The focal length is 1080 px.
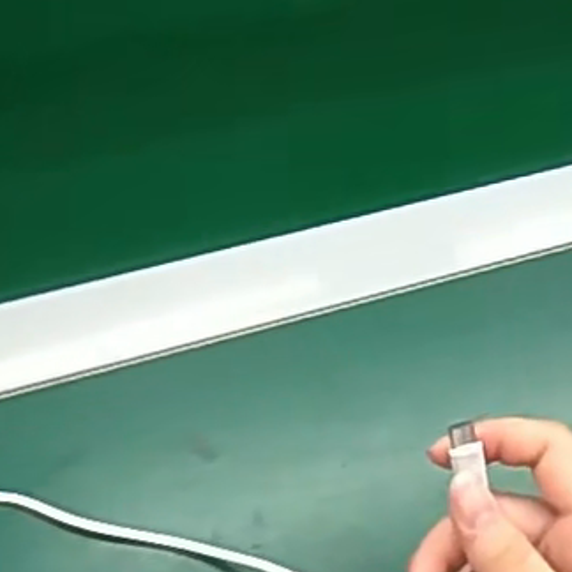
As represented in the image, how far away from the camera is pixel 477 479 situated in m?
0.34

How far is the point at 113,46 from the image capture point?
0.86 m

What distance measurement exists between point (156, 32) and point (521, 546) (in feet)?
2.09

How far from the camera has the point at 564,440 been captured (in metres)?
0.34

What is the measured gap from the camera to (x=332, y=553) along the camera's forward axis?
40.1 cm

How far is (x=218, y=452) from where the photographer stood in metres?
0.42

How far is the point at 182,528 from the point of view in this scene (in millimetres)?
408

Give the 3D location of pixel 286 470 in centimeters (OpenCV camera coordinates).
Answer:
(0.1, 7.0, 42.1)

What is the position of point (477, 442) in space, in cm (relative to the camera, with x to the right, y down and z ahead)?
(5.9, 4.8, 33.8)

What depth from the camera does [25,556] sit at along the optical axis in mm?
402

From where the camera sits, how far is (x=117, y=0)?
833 millimetres

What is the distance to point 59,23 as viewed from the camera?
83.5 cm

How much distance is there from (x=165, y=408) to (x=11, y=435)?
58mm

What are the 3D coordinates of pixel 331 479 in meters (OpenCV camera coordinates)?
(0.017, 0.073, 0.419)
